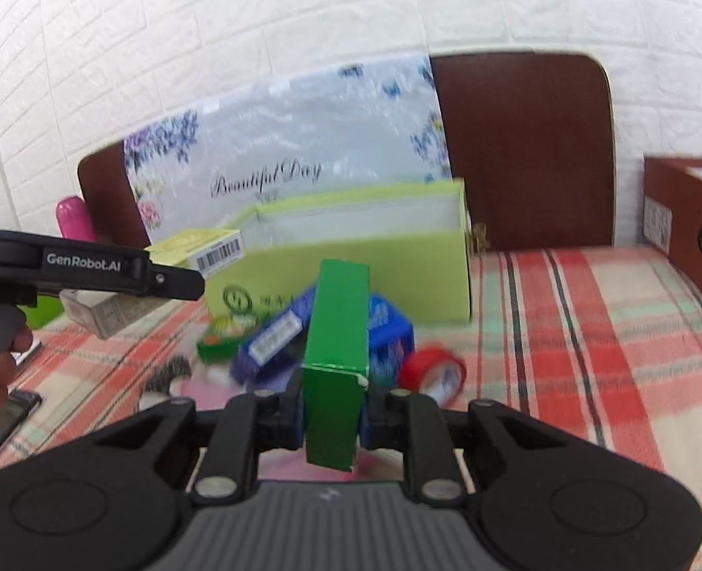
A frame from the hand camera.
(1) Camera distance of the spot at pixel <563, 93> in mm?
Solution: 346 mm
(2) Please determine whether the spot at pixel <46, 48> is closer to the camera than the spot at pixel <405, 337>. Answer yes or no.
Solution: No
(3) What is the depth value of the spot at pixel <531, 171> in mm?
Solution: 396 mm
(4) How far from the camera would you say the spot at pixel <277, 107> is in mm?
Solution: 435 mm
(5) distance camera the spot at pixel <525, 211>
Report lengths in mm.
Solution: 418 mm
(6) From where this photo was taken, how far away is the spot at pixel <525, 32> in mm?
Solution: 342 mm
